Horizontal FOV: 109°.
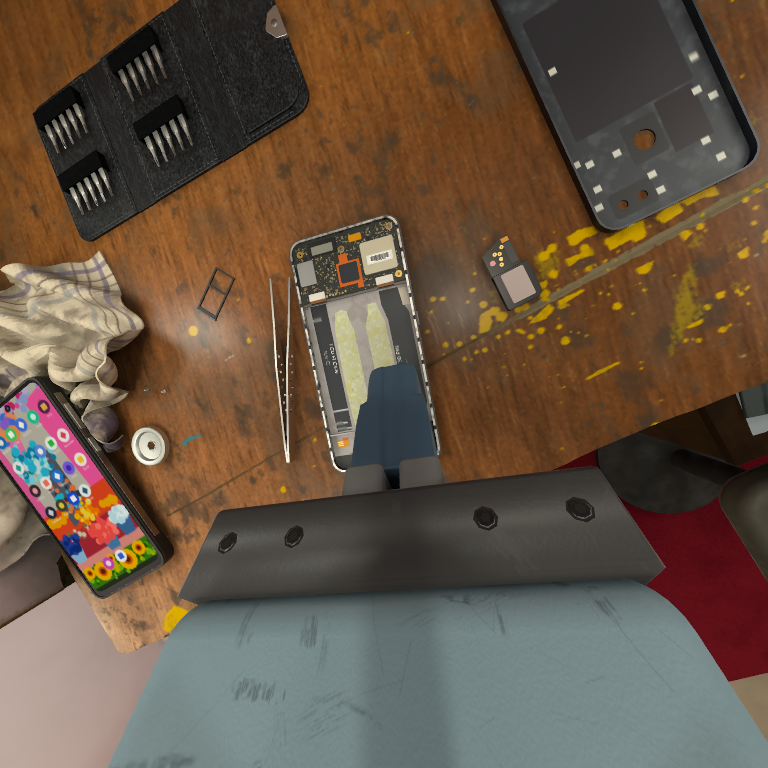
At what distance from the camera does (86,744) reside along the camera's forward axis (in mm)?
877

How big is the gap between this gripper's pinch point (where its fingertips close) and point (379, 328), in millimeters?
60

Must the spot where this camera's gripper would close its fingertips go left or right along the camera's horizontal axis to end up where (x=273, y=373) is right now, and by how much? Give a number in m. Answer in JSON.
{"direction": "left", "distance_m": 0.085}

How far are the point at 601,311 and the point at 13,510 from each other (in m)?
0.436

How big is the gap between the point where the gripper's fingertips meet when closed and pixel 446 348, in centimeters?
5.7

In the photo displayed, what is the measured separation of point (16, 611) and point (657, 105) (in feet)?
1.718

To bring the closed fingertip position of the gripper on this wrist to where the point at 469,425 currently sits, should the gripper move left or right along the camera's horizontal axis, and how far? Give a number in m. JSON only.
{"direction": "right", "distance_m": 0.046}

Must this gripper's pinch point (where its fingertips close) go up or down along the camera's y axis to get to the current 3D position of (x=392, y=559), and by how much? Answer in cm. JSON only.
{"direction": "down", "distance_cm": 3.0}

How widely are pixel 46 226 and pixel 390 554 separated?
0.344m

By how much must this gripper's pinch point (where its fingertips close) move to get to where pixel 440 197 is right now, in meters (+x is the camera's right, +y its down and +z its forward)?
(0.026, -0.118, 0.033)

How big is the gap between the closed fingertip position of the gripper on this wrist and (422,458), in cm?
5.6

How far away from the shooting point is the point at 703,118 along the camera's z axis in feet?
0.459

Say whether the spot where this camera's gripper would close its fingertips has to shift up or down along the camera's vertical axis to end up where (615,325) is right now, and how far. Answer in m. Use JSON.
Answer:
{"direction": "up", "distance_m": 0.039}

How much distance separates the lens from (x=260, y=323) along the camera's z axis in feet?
0.619

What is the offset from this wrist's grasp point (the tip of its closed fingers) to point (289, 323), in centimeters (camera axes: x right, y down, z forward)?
(-7.0, -4.5, 4.7)

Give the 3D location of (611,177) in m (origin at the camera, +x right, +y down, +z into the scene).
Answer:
(0.124, -0.112, 0.148)

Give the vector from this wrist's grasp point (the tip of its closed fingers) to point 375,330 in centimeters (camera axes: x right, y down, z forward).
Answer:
(-1.3, -4.0, 4.3)

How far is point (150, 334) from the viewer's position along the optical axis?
0.204 metres

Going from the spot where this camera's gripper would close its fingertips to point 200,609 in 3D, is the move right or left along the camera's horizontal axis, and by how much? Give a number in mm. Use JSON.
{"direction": "left", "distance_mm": 46}

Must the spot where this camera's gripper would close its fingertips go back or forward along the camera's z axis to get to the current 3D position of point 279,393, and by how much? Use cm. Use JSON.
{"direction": "forward", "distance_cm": 4.9}
